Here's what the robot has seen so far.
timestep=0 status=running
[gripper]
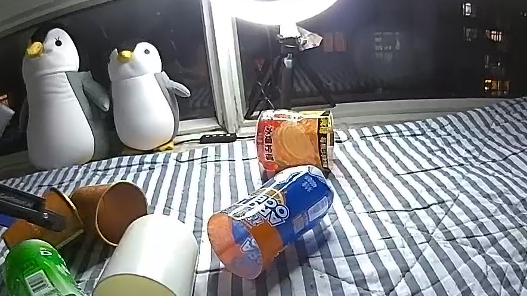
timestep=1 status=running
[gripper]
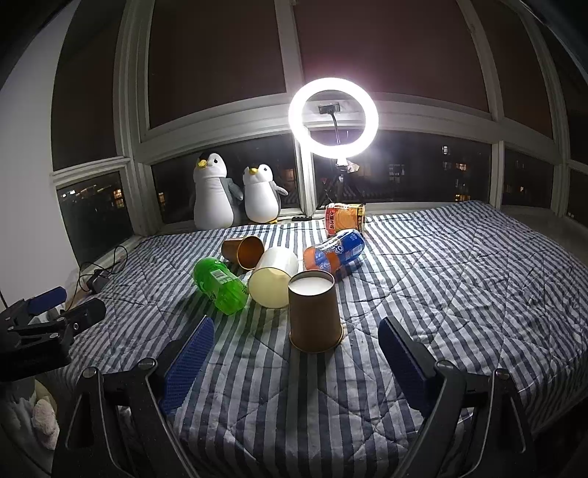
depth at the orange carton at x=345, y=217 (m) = 0.561
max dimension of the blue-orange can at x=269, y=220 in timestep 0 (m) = 0.134
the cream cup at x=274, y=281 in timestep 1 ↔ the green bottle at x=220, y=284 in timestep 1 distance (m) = 0.082
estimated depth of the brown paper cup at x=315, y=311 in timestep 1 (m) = 0.247
